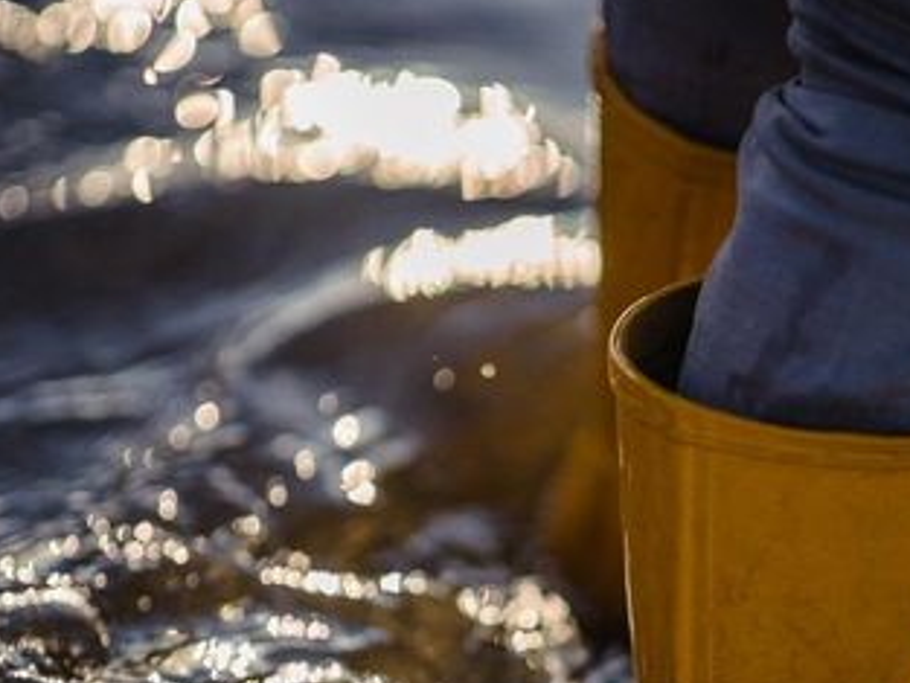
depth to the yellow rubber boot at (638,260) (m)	1.22
